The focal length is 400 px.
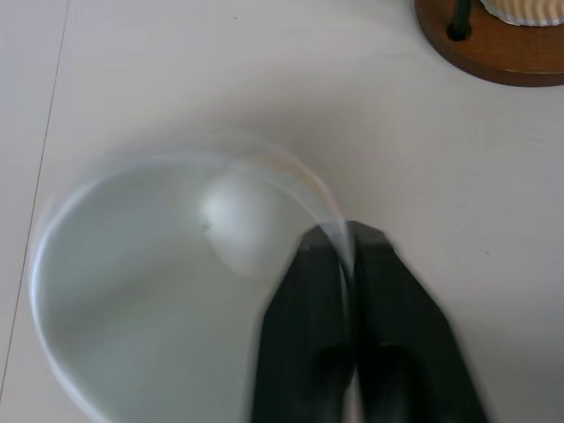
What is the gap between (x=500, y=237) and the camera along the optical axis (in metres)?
0.148

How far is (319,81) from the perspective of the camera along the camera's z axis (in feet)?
0.609

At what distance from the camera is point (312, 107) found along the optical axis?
0.183 metres

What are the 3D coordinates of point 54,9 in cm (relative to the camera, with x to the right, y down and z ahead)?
(-15.2, -13.5, 26.2)

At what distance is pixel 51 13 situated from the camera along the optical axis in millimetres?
262

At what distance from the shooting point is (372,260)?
72 mm

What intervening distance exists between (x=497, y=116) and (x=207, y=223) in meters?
0.126

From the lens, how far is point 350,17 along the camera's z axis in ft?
0.619

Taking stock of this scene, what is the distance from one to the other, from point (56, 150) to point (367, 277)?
0.229 metres

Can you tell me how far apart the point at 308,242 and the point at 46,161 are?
218 millimetres

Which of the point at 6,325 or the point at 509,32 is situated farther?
the point at 6,325

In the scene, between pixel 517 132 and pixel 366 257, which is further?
pixel 517 132

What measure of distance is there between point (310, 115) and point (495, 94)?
0.262ft

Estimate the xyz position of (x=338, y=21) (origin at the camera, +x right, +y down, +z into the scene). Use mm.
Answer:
(28, -94, 190)

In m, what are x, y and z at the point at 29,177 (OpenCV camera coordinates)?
(-0.151, -0.021, 0.238)

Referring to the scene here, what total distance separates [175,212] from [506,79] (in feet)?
0.474

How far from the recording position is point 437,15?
172 millimetres

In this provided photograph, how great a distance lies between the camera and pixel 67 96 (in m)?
0.242

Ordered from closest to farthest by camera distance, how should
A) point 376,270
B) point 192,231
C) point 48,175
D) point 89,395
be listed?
point 376,270 < point 89,395 < point 192,231 < point 48,175

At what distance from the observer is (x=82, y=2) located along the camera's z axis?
0.255 m

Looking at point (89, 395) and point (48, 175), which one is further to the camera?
point (48, 175)

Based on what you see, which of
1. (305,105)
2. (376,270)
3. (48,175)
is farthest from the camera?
(48,175)

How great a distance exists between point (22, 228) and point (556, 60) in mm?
283
